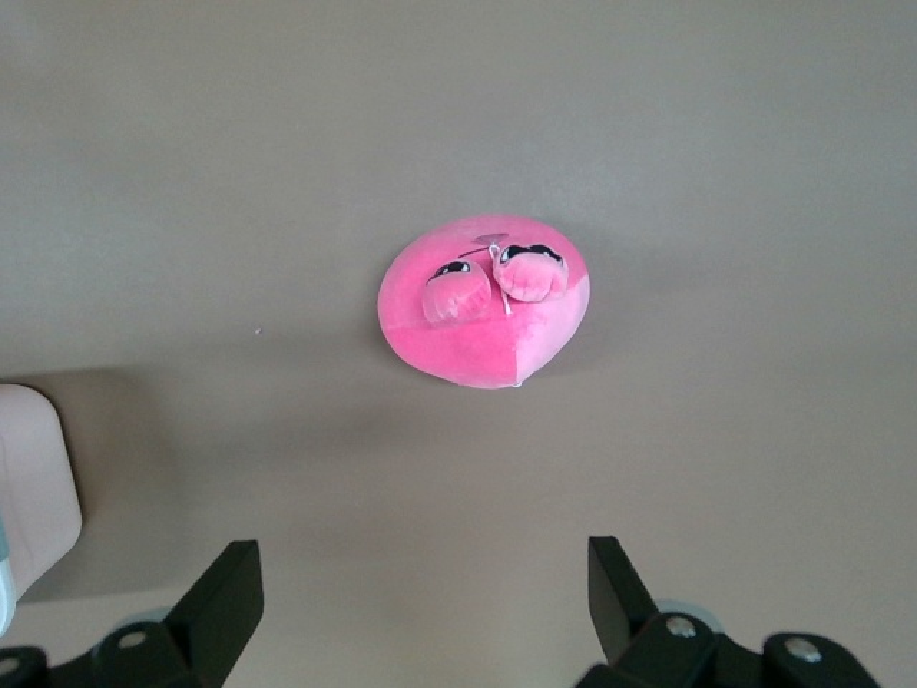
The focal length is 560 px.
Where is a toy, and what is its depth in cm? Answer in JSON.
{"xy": [485, 304], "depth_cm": 38.8}
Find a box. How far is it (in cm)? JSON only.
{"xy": [32, 488], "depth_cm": 52.5}
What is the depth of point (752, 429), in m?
0.599
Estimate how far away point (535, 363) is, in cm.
45.4
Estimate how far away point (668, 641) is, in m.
0.100
